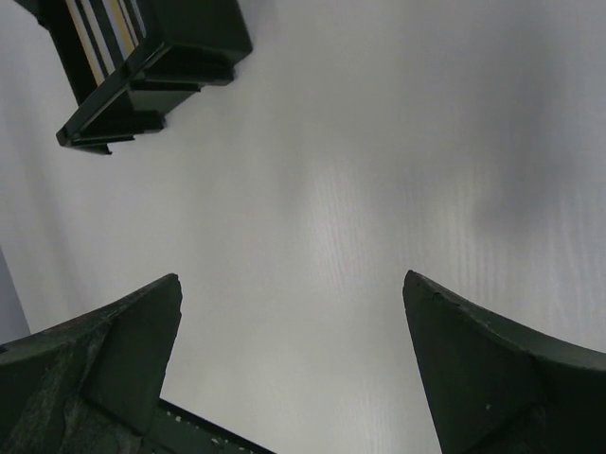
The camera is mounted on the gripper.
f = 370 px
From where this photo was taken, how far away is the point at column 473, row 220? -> 0.188 m
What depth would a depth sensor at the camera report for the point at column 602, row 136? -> 0.150 m
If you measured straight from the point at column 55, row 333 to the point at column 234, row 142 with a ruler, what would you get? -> 0.202 m
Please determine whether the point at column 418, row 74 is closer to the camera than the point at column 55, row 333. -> No
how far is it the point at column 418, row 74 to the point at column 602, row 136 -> 0.083 m
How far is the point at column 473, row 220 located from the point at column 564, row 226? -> 0.038 m
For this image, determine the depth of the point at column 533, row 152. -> 0.165 m
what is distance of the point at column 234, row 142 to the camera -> 0.267 m
